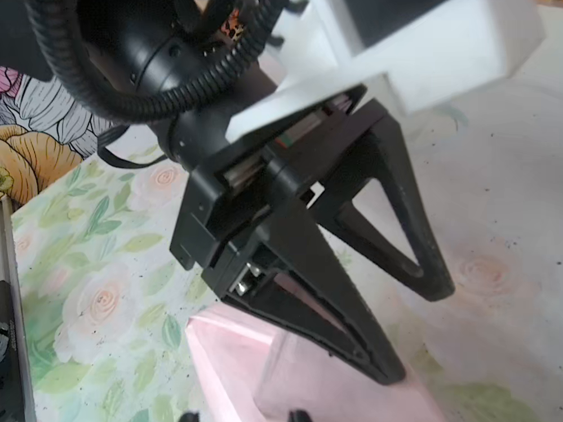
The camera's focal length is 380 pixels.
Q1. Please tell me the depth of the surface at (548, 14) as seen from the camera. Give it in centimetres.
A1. The camera is separated from the surface at (548, 14) by 47.6cm.

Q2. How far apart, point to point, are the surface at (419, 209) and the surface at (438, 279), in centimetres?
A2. distance from the surface at (419, 209) to the surface at (438, 279) is roughly 3.1cm

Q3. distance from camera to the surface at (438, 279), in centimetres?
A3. The distance between the camera and the surface at (438, 279) comes out to 17.5cm.

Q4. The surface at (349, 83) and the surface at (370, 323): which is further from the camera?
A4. Looking at the surface at (349, 83) and the surface at (370, 323), the one further back is the surface at (370, 323).

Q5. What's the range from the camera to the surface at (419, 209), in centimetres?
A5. Along the camera's viewing axis, the surface at (419, 209) is 17.2cm out.

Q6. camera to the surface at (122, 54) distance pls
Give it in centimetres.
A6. In camera coordinates, the surface at (122, 54) has a depth of 16.5cm.

